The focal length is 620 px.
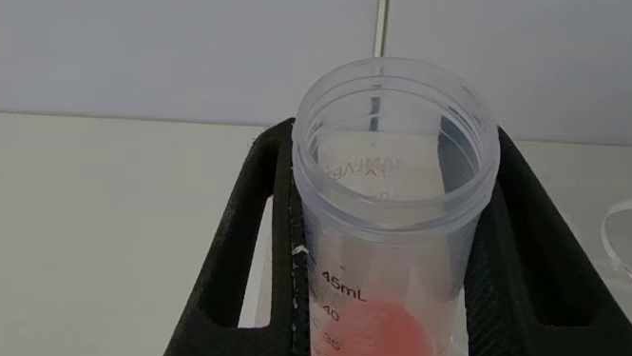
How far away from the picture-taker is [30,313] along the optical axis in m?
0.217

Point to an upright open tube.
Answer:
[392, 194]

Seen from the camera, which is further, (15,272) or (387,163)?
(15,272)

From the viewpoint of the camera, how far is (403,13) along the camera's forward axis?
0.245 meters

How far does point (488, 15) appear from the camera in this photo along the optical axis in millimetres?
243

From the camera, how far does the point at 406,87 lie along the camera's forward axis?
0.374ft

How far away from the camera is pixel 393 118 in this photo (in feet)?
0.385

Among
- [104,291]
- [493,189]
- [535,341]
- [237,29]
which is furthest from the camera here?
[237,29]

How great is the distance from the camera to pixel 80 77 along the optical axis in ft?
0.915

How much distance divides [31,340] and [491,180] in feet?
0.570

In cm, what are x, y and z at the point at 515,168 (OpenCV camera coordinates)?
(3.4, -0.2, 10.6)

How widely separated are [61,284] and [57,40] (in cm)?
10.6

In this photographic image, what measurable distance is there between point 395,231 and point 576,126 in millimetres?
216

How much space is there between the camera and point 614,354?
0.076m

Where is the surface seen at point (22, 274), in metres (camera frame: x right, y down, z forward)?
(-0.108, 0.035, 0.229)

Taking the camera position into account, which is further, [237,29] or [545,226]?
[237,29]

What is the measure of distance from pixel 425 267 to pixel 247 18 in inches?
6.92

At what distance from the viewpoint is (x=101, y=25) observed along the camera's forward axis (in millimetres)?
258
